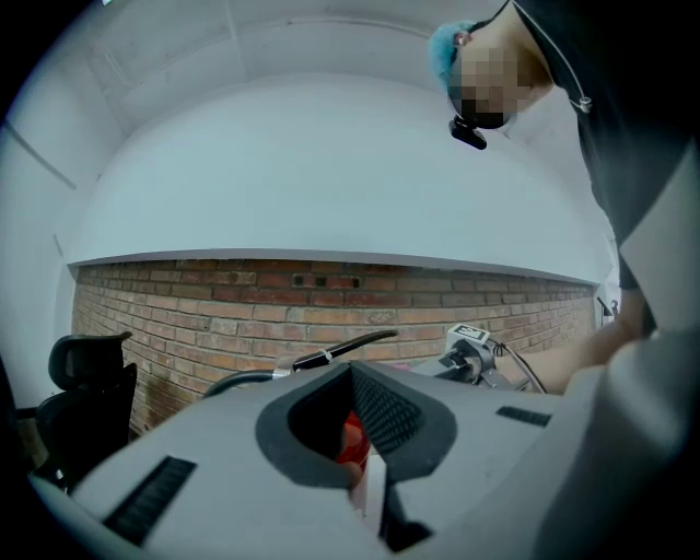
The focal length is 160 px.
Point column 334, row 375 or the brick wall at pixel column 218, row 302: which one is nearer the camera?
point column 334, row 375
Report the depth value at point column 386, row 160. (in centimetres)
51.9 cm
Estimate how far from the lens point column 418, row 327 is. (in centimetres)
54.8 cm
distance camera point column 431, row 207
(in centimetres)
49.3 cm
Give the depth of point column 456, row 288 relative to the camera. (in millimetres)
599 mm
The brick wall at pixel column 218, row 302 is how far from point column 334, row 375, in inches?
24.3 in
